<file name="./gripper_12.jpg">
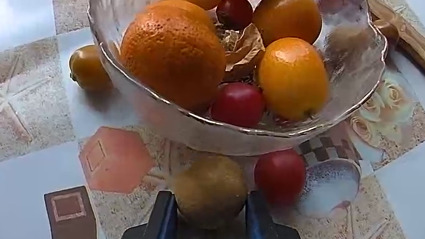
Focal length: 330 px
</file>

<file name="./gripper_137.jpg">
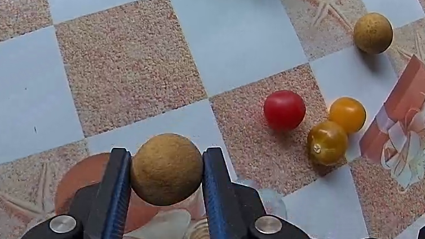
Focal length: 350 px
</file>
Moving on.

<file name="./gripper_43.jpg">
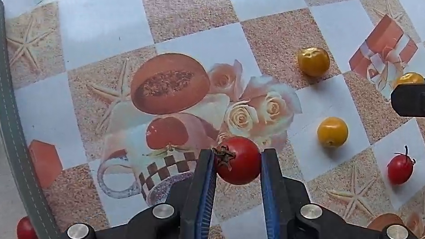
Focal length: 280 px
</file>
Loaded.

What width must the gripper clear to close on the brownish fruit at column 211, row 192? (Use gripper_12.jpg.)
Close to 2.8 cm.
